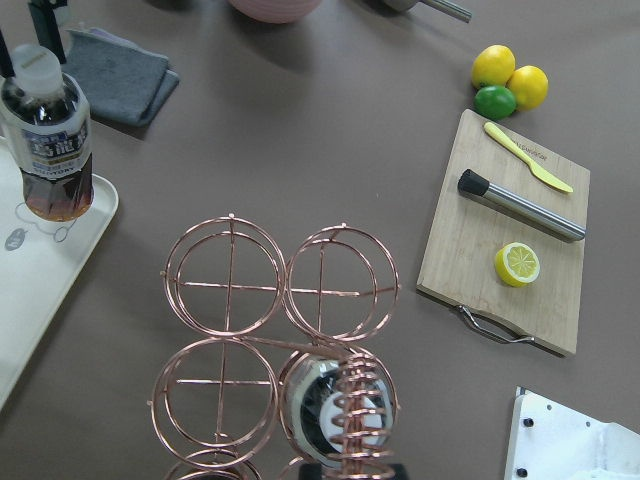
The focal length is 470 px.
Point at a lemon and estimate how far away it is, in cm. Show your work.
Position in the image: (516, 260)
Edge pixels: (507, 244), (526, 283)
Size in pixels = sqrt((526 - 507)**2 + (283 - 244)**2) = 43 px
Physical size ~ 5.5 cm
Distance from the camera = focal length * physical size / size in pixels = 470 * 5.5 / 43 = 60.1 cm
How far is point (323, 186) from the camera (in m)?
0.587
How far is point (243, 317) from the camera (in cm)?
50.2
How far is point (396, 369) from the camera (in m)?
0.530
